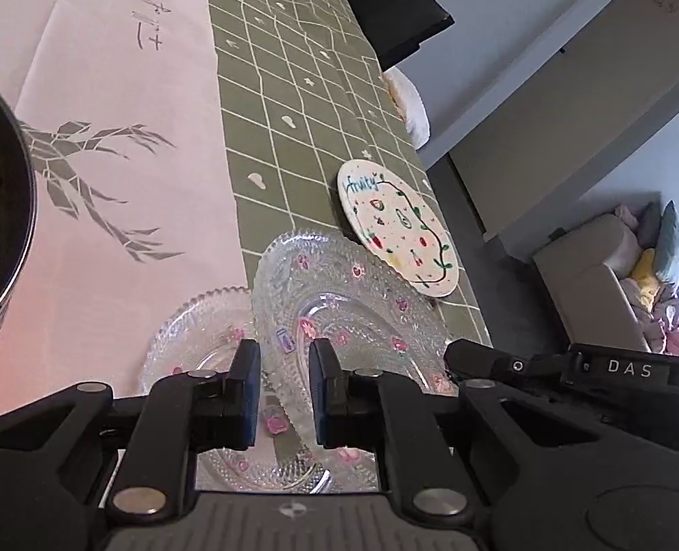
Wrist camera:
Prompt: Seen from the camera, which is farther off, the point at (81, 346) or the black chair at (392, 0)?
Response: the black chair at (392, 0)

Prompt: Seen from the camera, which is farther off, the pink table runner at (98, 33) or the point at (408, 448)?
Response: the pink table runner at (98, 33)

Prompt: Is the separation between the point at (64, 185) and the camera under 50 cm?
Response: yep

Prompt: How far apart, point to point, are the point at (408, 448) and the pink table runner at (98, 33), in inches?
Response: around 15.2 in

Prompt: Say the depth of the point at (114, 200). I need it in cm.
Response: around 26.6 cm

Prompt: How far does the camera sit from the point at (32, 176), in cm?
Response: around 12.8 cm

